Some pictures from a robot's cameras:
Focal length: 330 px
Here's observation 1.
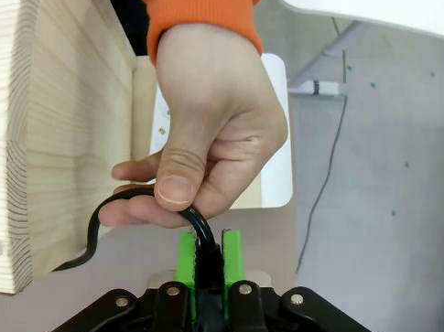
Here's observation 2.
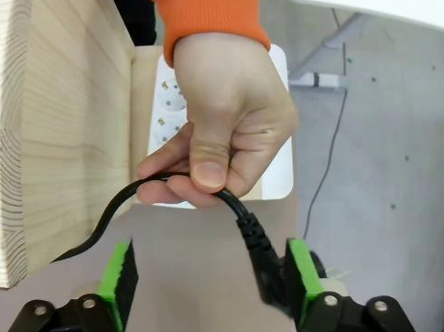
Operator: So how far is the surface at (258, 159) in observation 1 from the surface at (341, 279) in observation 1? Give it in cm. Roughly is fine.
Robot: About 144 cm.
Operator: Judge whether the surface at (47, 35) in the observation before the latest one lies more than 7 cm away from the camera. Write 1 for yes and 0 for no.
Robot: 1
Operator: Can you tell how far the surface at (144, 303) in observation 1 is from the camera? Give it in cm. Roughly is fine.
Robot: About 10 cm.
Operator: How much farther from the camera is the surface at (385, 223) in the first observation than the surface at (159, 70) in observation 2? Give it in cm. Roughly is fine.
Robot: 107 cm.
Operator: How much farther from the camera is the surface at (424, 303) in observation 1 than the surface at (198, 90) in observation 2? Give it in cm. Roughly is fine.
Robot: 128 cm.
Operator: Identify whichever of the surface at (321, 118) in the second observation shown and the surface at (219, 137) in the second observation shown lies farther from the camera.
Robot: The surface at (321, 118) in the second observation shown.
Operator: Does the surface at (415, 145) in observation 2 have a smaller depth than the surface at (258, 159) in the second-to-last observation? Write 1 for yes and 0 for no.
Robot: 0
